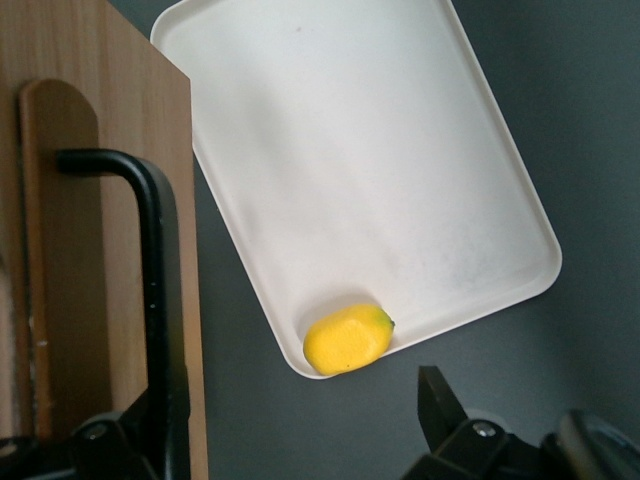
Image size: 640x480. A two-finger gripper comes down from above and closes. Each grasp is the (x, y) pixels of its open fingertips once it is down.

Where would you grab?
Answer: [[336, 288], [353, 380]]

